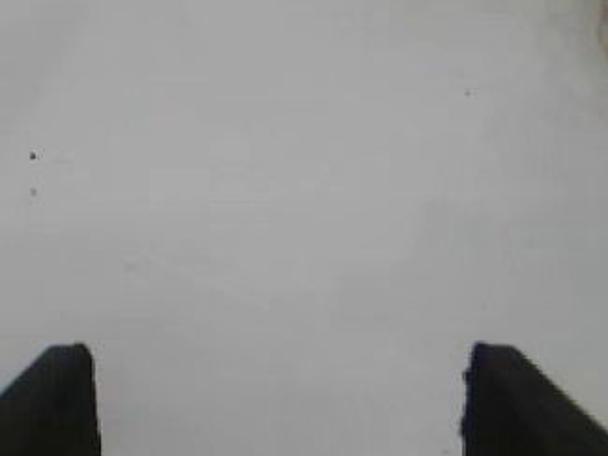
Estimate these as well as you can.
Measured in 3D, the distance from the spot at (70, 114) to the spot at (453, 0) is 0.200 m.
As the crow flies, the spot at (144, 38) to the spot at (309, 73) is 0.085 m.
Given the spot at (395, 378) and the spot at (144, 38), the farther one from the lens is the spot at (144, 38).
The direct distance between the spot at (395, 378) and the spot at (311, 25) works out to 0.192 m.
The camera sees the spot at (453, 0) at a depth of 0.490 m.
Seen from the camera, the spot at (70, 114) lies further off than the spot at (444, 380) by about 0.069 m.
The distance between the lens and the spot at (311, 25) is 0.481 m.
